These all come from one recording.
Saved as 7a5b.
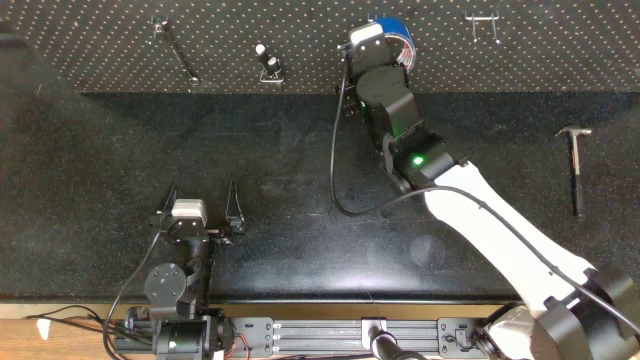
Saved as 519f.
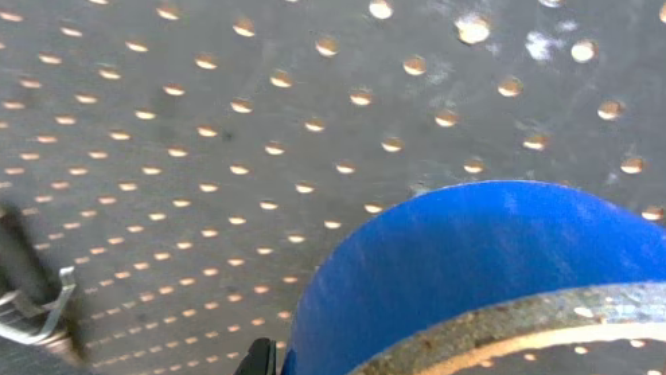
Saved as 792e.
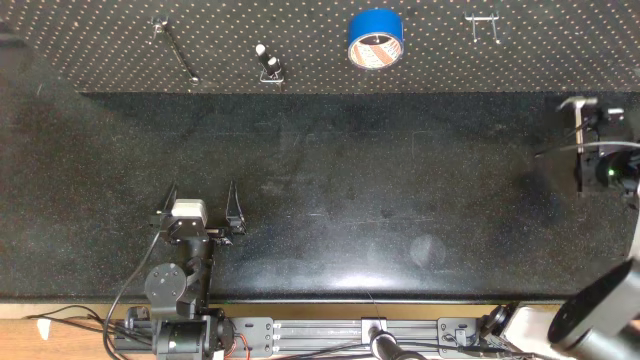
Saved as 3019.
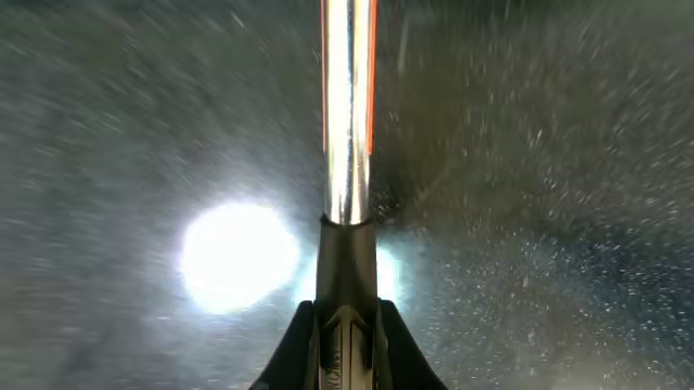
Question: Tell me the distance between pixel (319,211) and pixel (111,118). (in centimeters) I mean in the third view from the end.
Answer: 8.9cm

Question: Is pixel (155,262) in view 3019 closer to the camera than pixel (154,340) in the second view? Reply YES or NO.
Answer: YES

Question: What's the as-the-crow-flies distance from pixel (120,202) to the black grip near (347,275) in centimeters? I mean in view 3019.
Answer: 13.2cm

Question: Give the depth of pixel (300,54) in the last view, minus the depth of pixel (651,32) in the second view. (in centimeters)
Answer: 4.0cm

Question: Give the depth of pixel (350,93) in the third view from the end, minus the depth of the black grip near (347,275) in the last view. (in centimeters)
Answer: 5.7cm

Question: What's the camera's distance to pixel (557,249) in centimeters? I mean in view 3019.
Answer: 16.3cm

